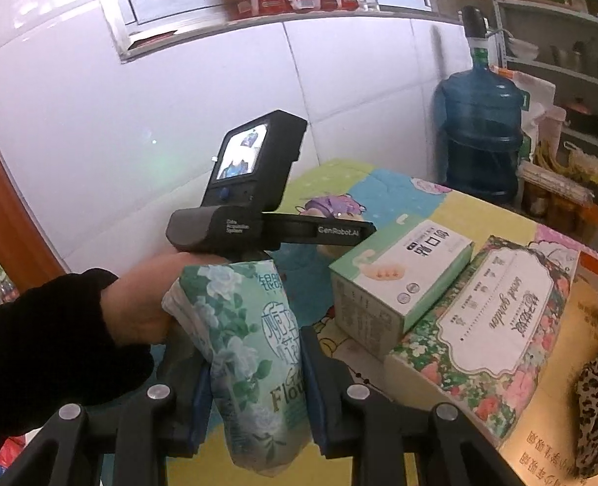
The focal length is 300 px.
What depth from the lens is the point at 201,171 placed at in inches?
15.82

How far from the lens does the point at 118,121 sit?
0.986ft

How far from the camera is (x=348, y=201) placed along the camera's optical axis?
1.300ft

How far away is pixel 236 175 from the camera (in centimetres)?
21.3

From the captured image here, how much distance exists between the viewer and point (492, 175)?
30.76 inches

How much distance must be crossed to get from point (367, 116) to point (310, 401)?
24.40 inches

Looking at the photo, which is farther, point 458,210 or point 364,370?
point 458,210

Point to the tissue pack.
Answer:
[249,354]

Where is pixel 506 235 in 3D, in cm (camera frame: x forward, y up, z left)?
(28.1, 1.1, -23.7)

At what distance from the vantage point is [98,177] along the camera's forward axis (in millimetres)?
308

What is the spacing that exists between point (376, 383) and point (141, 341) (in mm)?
172

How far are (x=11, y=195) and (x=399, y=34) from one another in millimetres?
834

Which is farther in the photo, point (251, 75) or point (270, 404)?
point (251, 75)

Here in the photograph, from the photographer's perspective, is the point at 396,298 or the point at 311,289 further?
the point at 311,289

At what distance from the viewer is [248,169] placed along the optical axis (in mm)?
204

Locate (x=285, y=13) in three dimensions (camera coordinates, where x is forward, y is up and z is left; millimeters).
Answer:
(389, 377, 8)

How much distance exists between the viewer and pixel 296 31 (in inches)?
16.40

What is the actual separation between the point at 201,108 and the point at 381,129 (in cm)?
42.6
